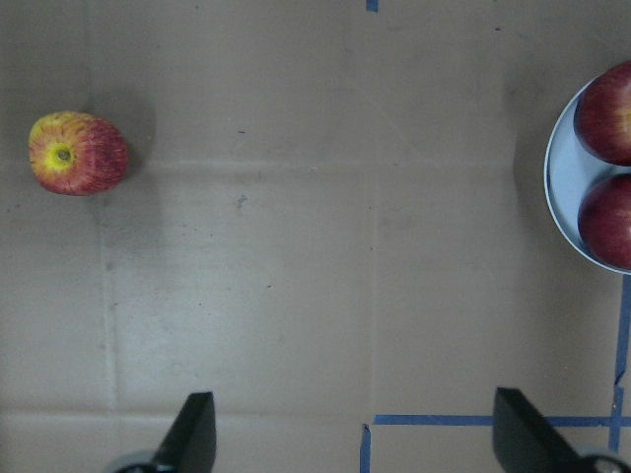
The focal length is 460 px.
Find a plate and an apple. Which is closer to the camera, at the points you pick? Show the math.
Plate: pixel (570, 169), depth ≈ 39.4 cm
Apple: pixel (77, 152), depth ≈ 34.9 cm
Depths: 34.9 < 39.4
Closer: apple
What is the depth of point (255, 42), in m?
0.394
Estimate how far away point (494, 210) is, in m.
0.406
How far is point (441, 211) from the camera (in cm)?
40.7
